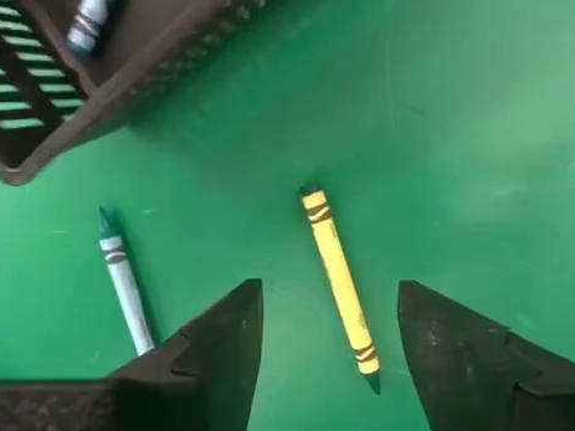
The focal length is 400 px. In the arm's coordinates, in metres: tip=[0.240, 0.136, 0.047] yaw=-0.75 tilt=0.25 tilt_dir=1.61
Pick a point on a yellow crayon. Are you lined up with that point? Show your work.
Yellow crayon: pixel (340, 286)
Where the gripper would land: (344, 254)
Gap right in the picture ≈ -0.001 m
Gap up in the picture ≈ -0.013 m
Picture right, in the arm's axes = (cos(yaw), sin(yaw)) = (cos(-0.75), sin(-0.75)) = (0.732, -0.682)
Picture up, in the arm's axes = (-sin(yaw), cos(yaw)) = (0.682, 0.732)
Move = gap right · picture right + gap up · picture up = -0.001 · (0.732, -0.682) + (-0.013) · (0.682, 0.732) = (-0.010, -0.009) m
Goal = tip + move = (0.240, 0.136) + (-0.010, -0.009) = (0.230, 0.127) m
Length of the move = √((-0.010)² + (-0.009)²) = 0.013 m
Lined up (within 0.02 m)? 0.013 < 0.02, so yes
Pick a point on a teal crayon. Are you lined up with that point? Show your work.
Teal crayon: pixel (123, 278)
Where the gripper would land: (344, 254)
Gap right in the picture ≈ -0.097 m
Gap up in the picture ≈ -0.015 m
Picture right, in the arm's axes = (cos(yaw), sin(yaw)) = (cos(-0.75), sin(-0.75)) = (0.732, -0.682)
Picture up, in the arm's axes = (-sin(yaw), cos(yaw)) = (0.682, 0.732)
Move = gap right · picture right + gap up · picture up = -0.097 · (0.732, -0.682) + (-0.015) · (0.682, 0.732) = (-0.081, 0.055) m
Goal = tip + move = (0.240, 0.136) + (-0.081, 0.055) = (0.159, 0.191) m
Length of the move = √((-0.081)² + 0.055²) = 0.098 m
Lined up (within 0.02 m)? 0.098 ≥ 0.02, so no
